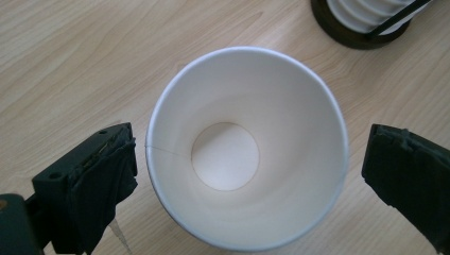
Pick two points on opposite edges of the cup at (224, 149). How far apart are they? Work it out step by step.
Real size ≈ 8.6 cm
Edges: (146, 149), (347, 149)
Size in pixels = 347 − 146 = 201 px
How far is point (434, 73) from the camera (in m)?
0.242
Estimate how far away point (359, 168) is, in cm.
21.4
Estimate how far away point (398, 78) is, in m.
0.237
